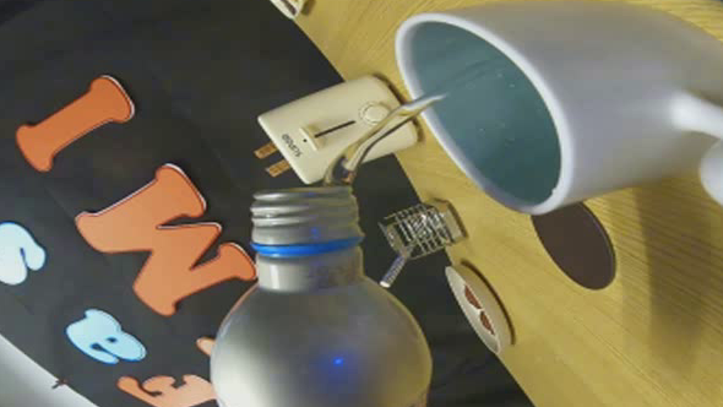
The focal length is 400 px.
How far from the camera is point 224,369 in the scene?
0.093 meters

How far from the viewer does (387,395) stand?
9.0 centimetres

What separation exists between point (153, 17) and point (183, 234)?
580 mm

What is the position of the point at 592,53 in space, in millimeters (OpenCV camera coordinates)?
(59, -49, 85)

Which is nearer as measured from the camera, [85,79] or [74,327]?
[85,79]

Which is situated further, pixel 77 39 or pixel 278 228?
pixel 77 39

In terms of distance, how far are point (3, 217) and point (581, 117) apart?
1151 millimetres

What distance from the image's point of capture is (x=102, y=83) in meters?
0.678

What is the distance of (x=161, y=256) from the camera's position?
34.99 inches

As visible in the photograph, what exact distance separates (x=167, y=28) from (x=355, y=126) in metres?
0.513

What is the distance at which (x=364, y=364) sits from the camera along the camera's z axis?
0.090 metres

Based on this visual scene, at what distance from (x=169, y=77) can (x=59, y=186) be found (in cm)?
39.0

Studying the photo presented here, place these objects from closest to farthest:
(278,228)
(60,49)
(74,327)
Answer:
(278,228) < (60,49) < (74,327)

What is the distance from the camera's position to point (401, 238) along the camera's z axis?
0.663 m

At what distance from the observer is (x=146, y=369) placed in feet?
3.499

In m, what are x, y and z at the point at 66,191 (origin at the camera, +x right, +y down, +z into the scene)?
(-0.665, -0.079, 0.752)

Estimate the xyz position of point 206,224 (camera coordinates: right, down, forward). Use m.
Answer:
(-0.353, 0.045, 0.876)

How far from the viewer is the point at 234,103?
0.757 metres

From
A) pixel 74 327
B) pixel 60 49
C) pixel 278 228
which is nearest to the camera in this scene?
pixel 278 228

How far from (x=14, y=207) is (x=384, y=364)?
106.9 cm

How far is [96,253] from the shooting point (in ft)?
2.755

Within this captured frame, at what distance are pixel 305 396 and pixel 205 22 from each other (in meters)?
0.801
